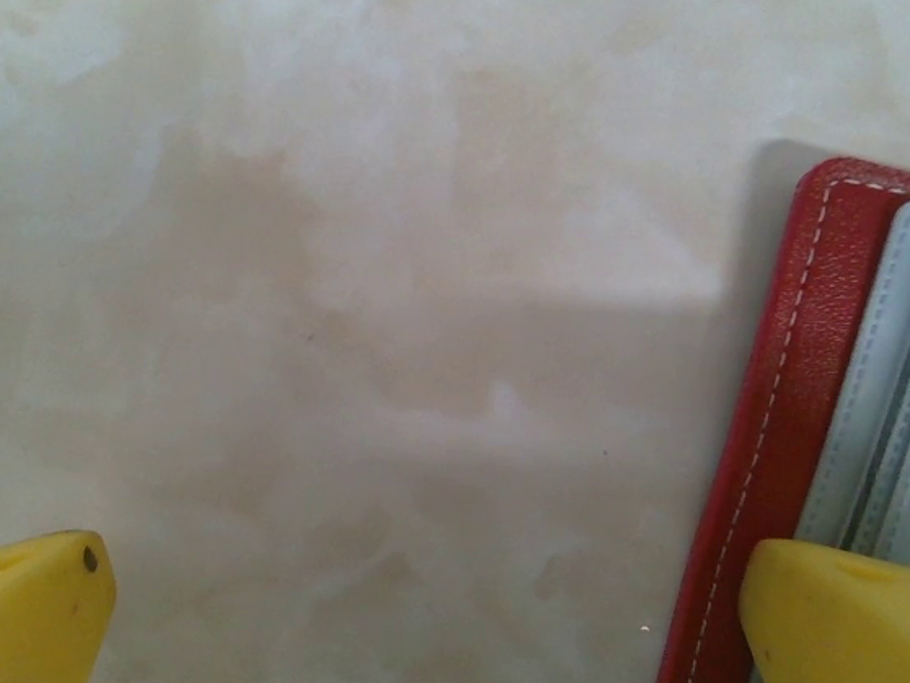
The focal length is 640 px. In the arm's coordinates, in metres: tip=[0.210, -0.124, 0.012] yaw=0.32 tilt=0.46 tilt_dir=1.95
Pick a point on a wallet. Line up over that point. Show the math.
Wallet: at (834, 460)
Spot straight below the gripper: (429, 557)
Offset right in the picture ≈ 0.056 m
Offset up in the picture ≈ 0.017 m
Picture right, in the arm's axes = (cos(yaw), sin(yaw)) = (cos(0.32), sin(0.32)) = (0.949, 0.315)
Picture up, in the arm's axes = (-sin(yaw), cos(yaw)) = (-0.315, 0.949)
Move = offset right * picture right + offset up * picture up = 0.056 * (0.949, 0.315) + 0.017 * (-0.315, 0.949) = (0.048, 0.034) m
New position = tip + move = (0.210, -0.124) + (0.048, 0.034) = (0.258, -0.090) m
Length of the move = sqrt(0.048^2 + 0.034^2) = 0.059 m
Lined up already (within 0.02 m)? 0.059 >= 0.02, so no
